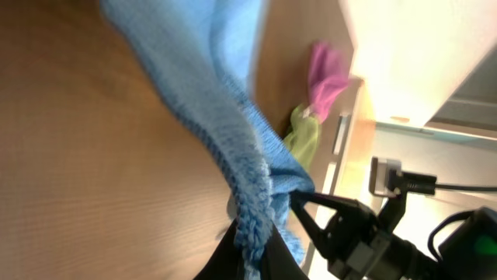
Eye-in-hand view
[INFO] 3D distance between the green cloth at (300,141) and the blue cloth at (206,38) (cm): 31.3
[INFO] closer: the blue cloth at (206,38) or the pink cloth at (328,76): blue cloth
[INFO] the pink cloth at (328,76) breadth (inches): 3.4
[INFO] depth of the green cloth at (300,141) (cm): 50.8
